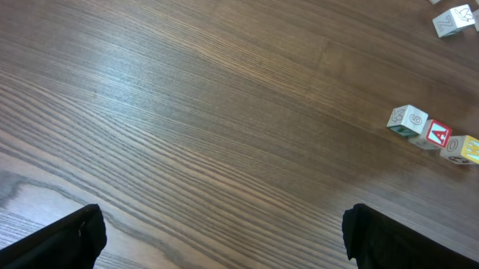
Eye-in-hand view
<question>How far ahead, along the approach direction, is the cube located at (x=408, y=118) from the gripper fingers, in cm?</question>
<answer>23.0 centimeters in the pointing direction.</answer>
<question>Tell me which way, left or right, the TCP should go for the cube located at (x=408, y=118).</question>
<answer>I'm going with right.</answer>
